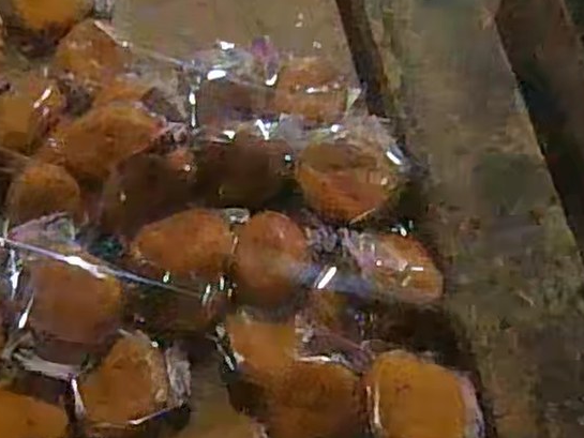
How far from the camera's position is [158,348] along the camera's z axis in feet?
1.948

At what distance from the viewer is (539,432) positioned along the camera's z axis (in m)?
0.554

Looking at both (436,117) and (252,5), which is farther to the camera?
(252,5)

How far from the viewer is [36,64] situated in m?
0.703

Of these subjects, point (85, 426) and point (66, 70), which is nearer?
point (85, 426)

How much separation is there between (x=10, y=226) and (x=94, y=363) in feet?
0.448

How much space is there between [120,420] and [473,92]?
40.0 cm

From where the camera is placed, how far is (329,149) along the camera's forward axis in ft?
2.101

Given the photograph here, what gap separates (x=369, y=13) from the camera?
0.700 metres

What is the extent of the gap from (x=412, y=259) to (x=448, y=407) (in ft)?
0.383

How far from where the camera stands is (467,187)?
2.039ft

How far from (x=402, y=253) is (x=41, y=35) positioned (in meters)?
0.405

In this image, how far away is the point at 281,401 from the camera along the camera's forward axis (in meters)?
0.569

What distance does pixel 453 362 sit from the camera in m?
0.582

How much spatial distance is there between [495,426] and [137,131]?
1.195ft

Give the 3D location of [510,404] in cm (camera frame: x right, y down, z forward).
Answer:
(16.3, 13.8, 56.3)

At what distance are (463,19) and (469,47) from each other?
2.6 centimetres

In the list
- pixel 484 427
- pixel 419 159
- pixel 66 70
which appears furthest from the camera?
pixel 66 70

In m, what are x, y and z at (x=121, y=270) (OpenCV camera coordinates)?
(-0.136, 0.041, 0.596)

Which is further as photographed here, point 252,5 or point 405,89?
point 252,5

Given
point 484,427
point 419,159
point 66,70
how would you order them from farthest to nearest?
point 66,70 → point 419,159 → point 484,427

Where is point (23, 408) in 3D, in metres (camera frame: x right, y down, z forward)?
(-0.207, 0.146, 0.573)

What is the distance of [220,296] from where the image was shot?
23.68 inches
